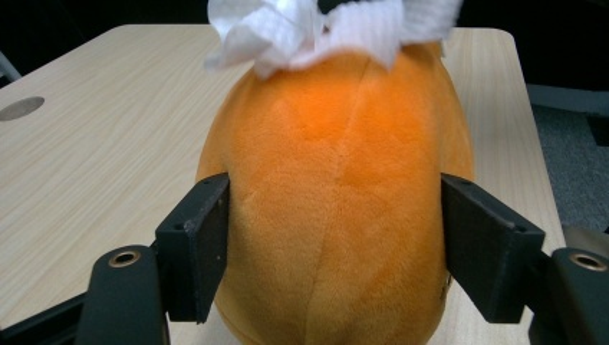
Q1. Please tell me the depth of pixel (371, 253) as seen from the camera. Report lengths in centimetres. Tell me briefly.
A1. From the lens, pixel (371, 253) is about 7.4 centimetres away.

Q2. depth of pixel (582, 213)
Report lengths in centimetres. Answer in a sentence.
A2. From the viewpoint of this photo, pixel (582, 213) is 93.1 centimetres away.

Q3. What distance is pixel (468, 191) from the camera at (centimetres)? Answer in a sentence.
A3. Seen from the camera, pixel (468, 191) lies at a depth of 8.1 centimetres.

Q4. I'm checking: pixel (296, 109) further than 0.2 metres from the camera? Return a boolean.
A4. False

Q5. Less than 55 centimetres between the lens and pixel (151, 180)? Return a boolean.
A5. True

